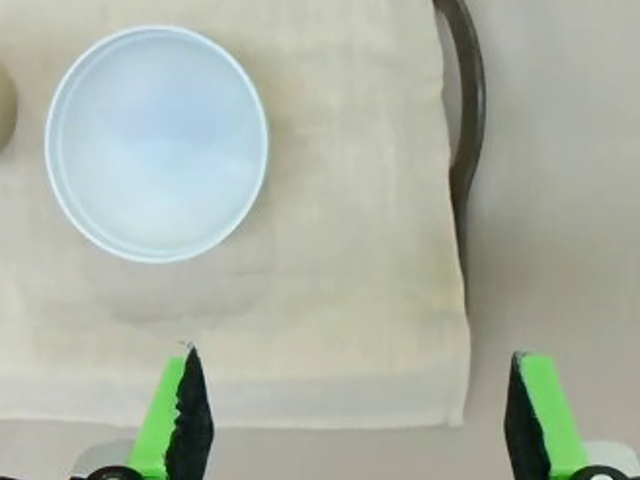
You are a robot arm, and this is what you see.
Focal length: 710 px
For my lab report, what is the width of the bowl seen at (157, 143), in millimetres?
118 millimetres
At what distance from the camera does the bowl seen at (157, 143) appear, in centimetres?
37.4 centimetres
